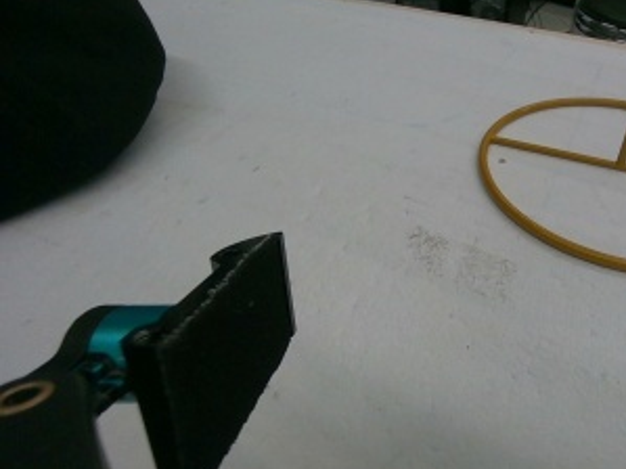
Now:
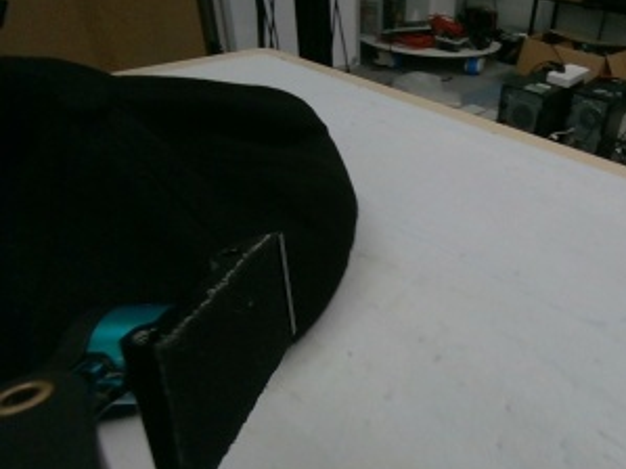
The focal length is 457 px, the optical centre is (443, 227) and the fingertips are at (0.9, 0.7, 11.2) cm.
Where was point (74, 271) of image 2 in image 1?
out of view
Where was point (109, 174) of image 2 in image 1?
out of view
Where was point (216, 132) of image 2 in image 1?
out of view
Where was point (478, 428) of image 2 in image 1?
[289, 210]
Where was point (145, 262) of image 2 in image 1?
out of view
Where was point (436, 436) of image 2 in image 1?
[247, 221]
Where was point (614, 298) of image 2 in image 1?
[440, 107]
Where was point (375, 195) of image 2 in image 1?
[210, 60]
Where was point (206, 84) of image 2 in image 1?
out of view
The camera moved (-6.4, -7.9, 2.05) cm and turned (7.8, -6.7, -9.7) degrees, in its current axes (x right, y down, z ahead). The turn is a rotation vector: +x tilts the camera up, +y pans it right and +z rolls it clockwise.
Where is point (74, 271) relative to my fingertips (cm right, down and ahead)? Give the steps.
Match in image 1: out of view, so can't triangulate
Estimated depth ~ 18.1 cm
Right of the camera ~ -14.8 cm
Down from the camera ~ 1.8 cm
Offset = (right, down, depth) - fingertips = (-14.8, 1.8, 18.1) - (0.9, 0.7, 11.2) = (-15.7, 1.1, 6.9) cm
Between the fingers? no
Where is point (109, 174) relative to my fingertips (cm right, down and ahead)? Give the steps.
Match in image 1: out of view, so can't triangulate
Estimated depth ~ 18.4 cm
Right of the camera ~ -13.6 cm
Down from the camera ~ -2.1 cm
Offset = (right, down, depth) - fingertips = (-13.6, -2.1, 18.4) - (0.9, 0.7, 11.2) = (-14.5, -2.8, 7.2) cm
Between the fingers? no
